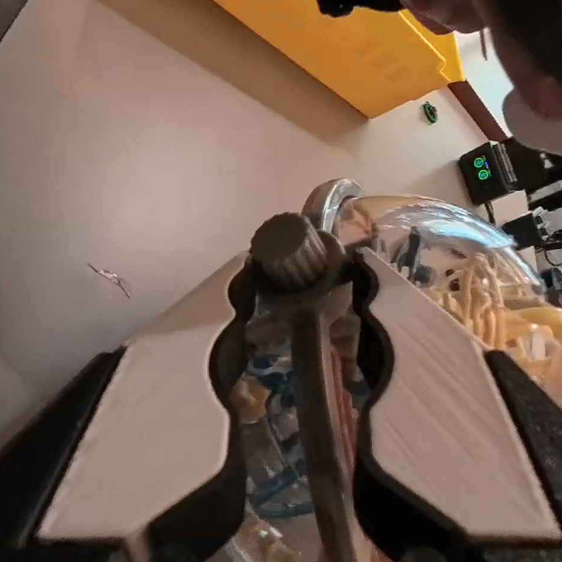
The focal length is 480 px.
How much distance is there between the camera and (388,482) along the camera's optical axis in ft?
0.222

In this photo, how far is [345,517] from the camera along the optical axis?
11.9cm

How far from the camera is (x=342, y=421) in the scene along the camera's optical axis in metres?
0.131

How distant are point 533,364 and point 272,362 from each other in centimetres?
9.0

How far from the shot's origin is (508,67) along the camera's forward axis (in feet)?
0.451

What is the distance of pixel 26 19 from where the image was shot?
278mm

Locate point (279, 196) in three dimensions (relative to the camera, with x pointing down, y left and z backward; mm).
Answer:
(-64, -1, -381)

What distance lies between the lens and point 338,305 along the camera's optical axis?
0.141m

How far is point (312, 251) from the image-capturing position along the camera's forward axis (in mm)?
133

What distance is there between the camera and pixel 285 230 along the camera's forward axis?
136mm

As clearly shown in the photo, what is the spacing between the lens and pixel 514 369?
0.088 meters

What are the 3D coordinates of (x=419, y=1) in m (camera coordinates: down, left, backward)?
(-0.091, -0.047, -0.161)

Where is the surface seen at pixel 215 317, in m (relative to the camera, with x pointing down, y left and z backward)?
(0.009, 0.014, -0.105)
